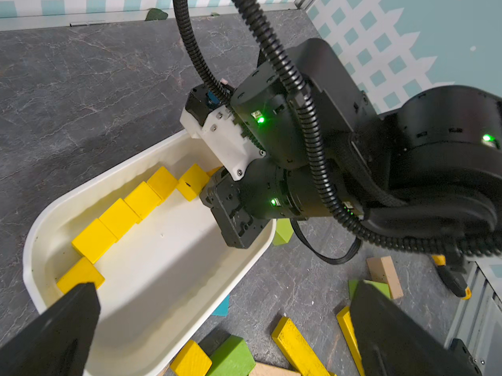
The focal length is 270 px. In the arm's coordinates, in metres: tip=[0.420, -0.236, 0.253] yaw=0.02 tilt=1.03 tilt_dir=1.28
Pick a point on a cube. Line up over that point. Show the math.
Cube: at (191, 365)
Going straight down, the gripper lands at: (123, 300)
Offset right in the picture: about 0.069 m
Offset up in the picture: about -0.053 m
Picture right, in the arm's axes = (cos(yaw), sin(yaw)) = (cos(0.02), sin(0.02)) = (1.000, 0.020)
Picture up, in the arm's axes = (-sin(yaw), cos(yaw)) = (-0.020, 1.000)
Move = offset right * picture right + offset up * picture up = 0.069 * (1.000, 0.020) + (-0.053) * (-0.020, 1.000) = (0.070, -0.052) m
Target = tip + move = (0.420, -0.236) + (0.070, -0.052) = (0.490, -0.288) m
Length of the move = sqrt(0.070^2 + (-0.052)^2) = 0.087 m
Lined up already (within 0.02 m)? 0.087 >= 0.02, so no
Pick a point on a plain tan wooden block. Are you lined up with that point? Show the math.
Plain tan wooden block: at (267, 373)
Going straight down, the gripper lands at: (123, 300)
Offset right in the picture: about 0.169 m
Offset up in the picture: about -0.070 m
Picture right, in the arm's axes = (cos(yaw), sin(yaw)) = (cos(0.02), sin(0.02)) = (1.000, 0.020)
Picture up, in the arm's axes = (-sin(yaw), cos(yaw)) = (-0.020, 1.000)
Move = offset right * picture right + offset up * picture up = 0.169 * (1.000, 0.020) + (-0.070) * (-0.020, 1.000) = (0.170, -0.067) m
Target = tip + move = (0.420, -0.236) + (0.170, -0.067) = (0.590, -0.303) m
Length of the move = sqrt(0.170^2 + (-0.067)^2) = 0.183 m
Lined up (within 0.02 m)? 0.183 >= 0.02, so no
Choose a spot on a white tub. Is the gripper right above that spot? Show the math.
White tub: at (172, 269)
Going straight down, the gripper lands at: (123, 300)
Offset right in the picture: about 0.050 m
Offset up in the picture: about 0.030 m
Picture right, in the arm's axes = (cos(yaw), sin(yaw)) = (cos(0.02), sin(0.02)) = (1.000, 0.020)
Picture up, in the arm's axes = (-sin(yaw), cos(yaw)) = (-0.020, 1.000)
Move = offset right * picture right + offset up * picture up = 0.050 * (1.000, 0.020) + 0.030 * (-0.020, 1.000) = (0.049, 0.031) m
Target = tip + move = (0.420, -0.236) + (0.049, 0.031) = (0.469, -0.205) m
Length of the move = sqrt(0.049^2 + 0.031^2) = 0.058 m
Lined up (within 0.02 m)? 0.058 >= 0.02, so no
